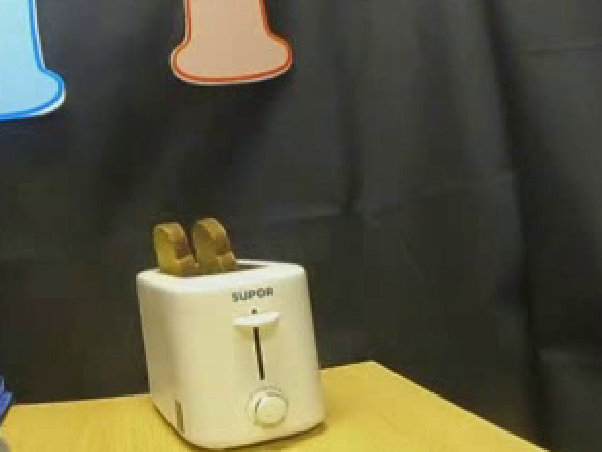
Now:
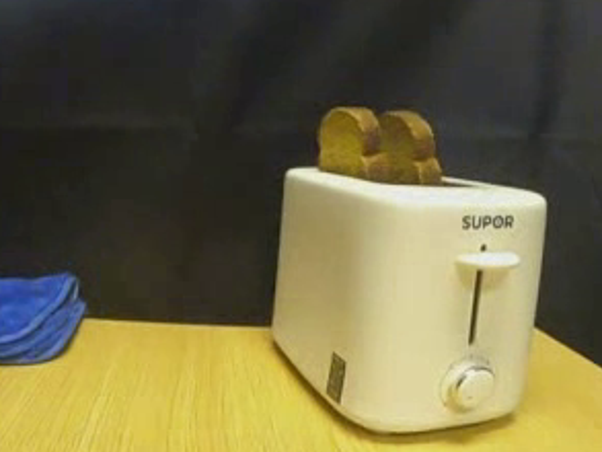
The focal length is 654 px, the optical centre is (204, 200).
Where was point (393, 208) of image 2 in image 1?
[185, 294]
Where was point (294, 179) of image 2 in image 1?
[140, 281]
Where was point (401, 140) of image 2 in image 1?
[205, 242]
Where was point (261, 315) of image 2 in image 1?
[143, 383]
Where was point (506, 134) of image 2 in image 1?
[321, 212]
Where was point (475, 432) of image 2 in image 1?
[290, 441]
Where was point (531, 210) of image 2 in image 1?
[289, 279]
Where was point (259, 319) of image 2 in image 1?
[142, 386]
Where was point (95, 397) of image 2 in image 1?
out of view
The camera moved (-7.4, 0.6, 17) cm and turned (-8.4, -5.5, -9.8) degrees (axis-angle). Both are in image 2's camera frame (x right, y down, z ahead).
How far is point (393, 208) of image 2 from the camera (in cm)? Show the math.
In image 1: (185, 294)
Lens distortion: too large to triangulate
Depth by eye ≈ 33.6 cm
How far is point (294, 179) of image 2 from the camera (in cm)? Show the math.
In image 1: (140, 281)
Lens distortion: too large to triangulate
Depth by eye ≈ 47.6 cm
